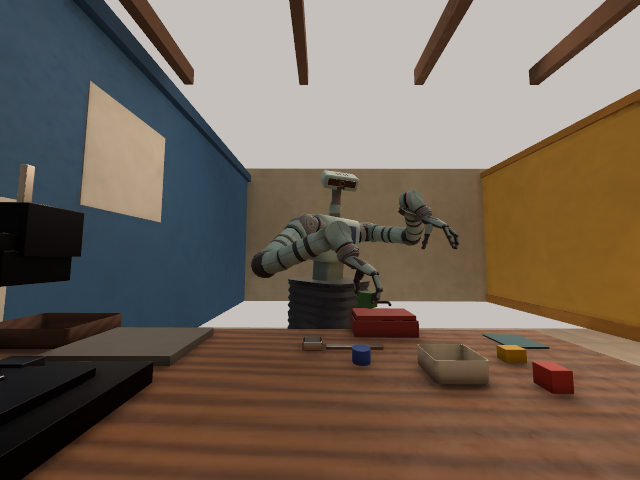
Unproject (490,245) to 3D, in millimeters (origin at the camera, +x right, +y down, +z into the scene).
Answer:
(4070, 131, 5569)

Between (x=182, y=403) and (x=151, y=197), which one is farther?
(x=151, y=197)

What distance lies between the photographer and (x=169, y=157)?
2.843 metres

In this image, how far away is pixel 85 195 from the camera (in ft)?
5.968

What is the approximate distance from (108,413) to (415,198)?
3.146 feet

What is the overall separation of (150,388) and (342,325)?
0.712 m

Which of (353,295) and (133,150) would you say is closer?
(353,295)

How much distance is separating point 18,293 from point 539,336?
2.674 meters

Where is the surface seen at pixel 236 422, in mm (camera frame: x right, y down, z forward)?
(-137, 300, 384)

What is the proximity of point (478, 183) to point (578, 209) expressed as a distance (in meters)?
2.390

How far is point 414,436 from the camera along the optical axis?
0.354m

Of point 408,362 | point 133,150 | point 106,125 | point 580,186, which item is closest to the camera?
point 408,362

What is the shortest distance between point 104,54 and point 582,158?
6.132 m

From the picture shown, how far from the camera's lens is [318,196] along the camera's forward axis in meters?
5.850

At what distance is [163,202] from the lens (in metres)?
2.737

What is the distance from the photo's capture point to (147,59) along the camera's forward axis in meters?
2.358

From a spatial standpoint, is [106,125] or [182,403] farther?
[106,125]

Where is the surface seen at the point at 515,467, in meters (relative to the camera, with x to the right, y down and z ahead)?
(0.253, 0.295, 0.302)

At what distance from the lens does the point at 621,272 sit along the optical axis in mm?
3144

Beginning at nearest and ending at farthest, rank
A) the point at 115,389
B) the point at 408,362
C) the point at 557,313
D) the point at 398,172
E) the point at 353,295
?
the point at 115,389 < the point at 408,362 < the point at 353,295 < the point at 557,313 < the point at 398,172

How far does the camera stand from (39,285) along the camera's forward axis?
1531 mm

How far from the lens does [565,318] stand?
3.813 m

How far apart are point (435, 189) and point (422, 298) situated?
107.28 inches
